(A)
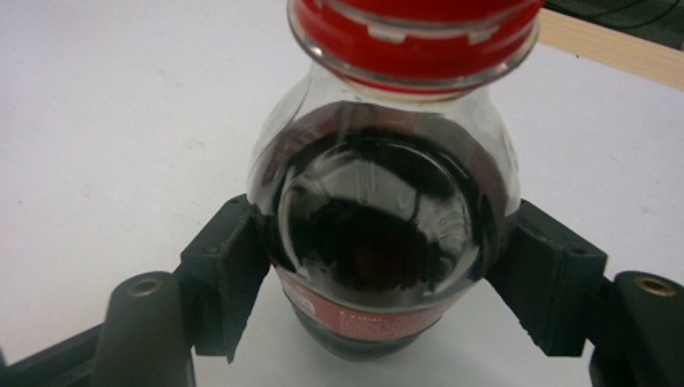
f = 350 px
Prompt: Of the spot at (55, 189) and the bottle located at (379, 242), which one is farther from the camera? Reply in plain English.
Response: The spot at (55, 189) is more distant.

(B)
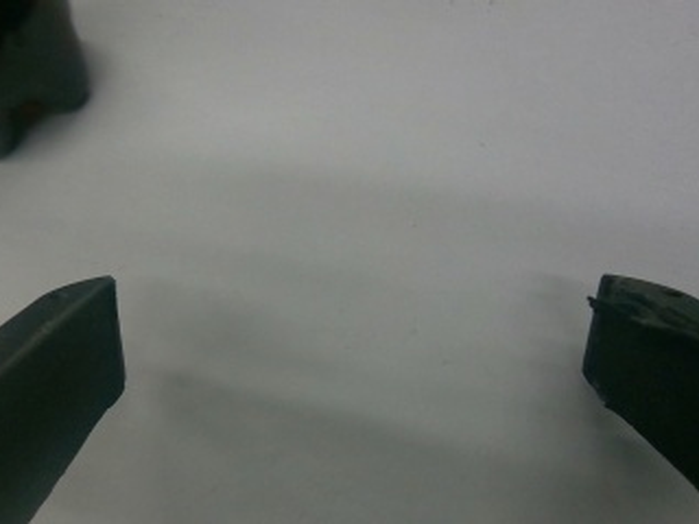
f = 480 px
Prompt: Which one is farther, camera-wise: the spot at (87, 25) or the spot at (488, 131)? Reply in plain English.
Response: That's the spot at (87, 25).

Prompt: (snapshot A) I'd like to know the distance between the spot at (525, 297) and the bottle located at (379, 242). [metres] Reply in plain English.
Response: Estimated: 0.042 m.

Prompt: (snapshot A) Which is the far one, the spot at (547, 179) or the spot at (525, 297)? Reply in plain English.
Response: The spot at (547, 179) lies farther out.

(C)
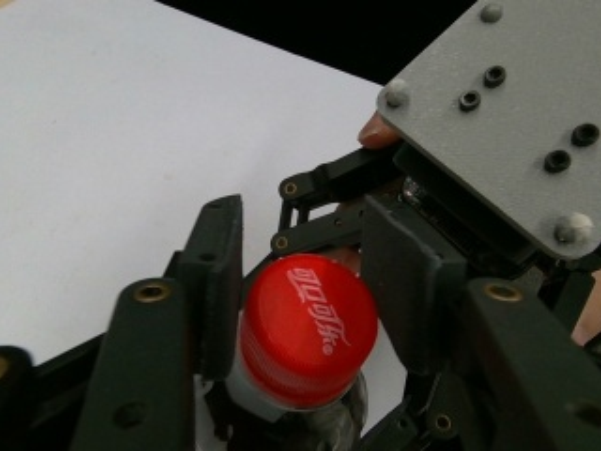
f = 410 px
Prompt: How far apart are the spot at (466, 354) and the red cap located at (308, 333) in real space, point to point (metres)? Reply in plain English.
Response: approx 0.036 m

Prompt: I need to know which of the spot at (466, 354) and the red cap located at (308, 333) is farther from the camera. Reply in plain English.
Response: The red cap located at (308, 333) is further.

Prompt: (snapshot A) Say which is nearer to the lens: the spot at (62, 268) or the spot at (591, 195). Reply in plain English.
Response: Going with the spot at (62, 268).

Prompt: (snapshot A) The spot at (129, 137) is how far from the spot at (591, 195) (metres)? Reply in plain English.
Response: It comes to 0.287 m.

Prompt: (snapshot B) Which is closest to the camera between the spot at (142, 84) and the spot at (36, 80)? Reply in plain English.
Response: The spot at (36, 80) is closer to the camera.

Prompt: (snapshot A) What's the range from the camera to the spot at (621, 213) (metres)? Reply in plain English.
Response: The spot at (621, 213) sits about 0.201 m away.

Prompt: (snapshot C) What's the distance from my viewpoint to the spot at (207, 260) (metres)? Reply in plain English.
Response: The spot at (207, 260) sits about 0.080 m away.

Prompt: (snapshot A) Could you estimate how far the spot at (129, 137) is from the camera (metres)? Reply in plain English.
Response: Its depth is about 0.224 m.

